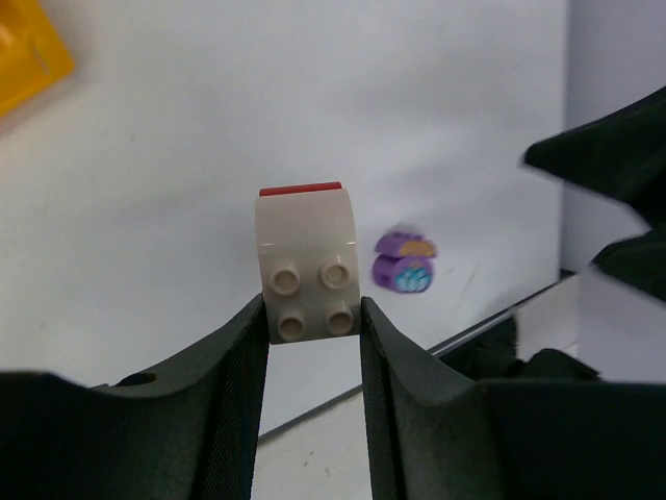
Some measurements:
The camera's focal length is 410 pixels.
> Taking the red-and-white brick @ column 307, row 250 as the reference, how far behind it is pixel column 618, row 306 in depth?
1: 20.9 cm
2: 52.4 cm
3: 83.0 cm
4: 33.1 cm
2: 52.4 cm
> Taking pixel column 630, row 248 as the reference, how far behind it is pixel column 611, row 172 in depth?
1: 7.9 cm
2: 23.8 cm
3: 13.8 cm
1: 7.9 cm
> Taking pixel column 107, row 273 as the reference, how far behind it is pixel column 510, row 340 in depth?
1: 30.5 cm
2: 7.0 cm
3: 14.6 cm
1: 30.5 cm
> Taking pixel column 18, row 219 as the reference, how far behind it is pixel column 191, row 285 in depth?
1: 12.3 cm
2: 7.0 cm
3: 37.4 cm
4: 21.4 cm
2: 7.0 cm
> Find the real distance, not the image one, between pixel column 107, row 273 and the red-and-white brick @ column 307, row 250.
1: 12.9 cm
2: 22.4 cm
2: 22.4 cm
